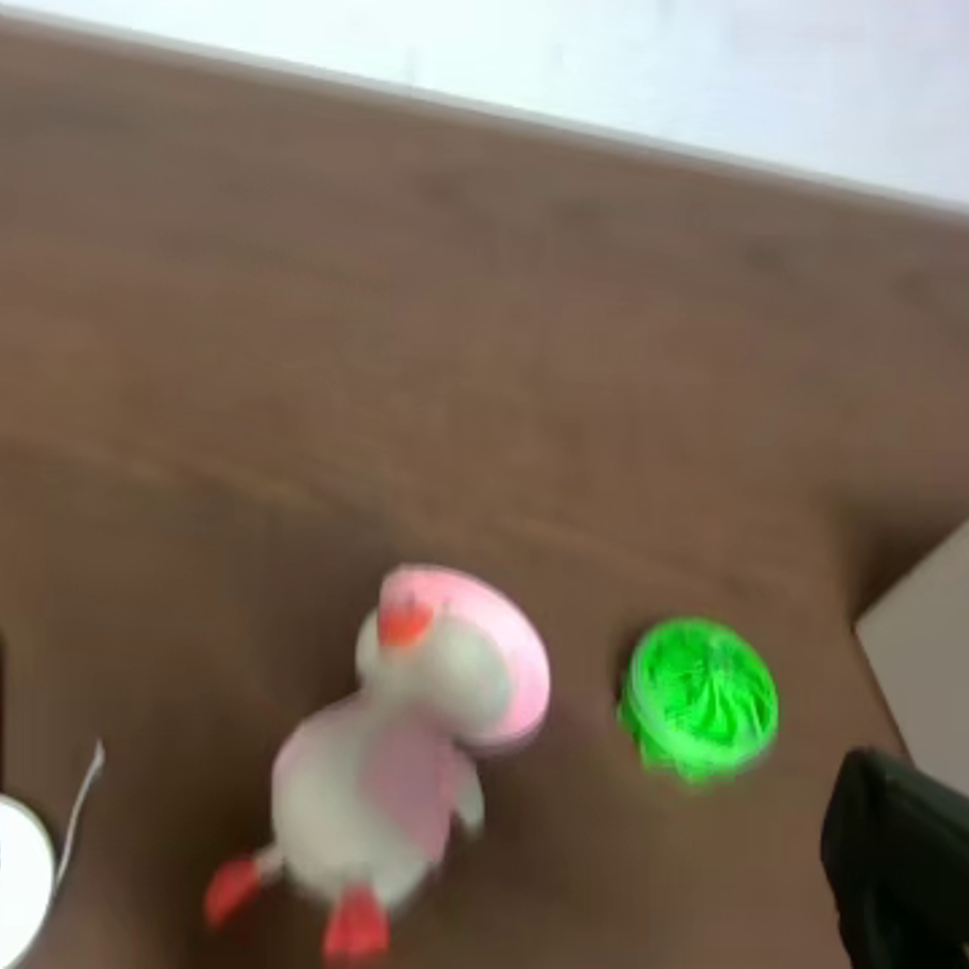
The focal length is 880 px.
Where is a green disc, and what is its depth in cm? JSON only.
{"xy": [698, 711], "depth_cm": 29.4}
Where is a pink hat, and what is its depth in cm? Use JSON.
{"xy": [440, 588], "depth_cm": 28.3}
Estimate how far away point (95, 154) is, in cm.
48.4
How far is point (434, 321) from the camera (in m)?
0.43
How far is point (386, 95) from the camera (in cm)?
56.8
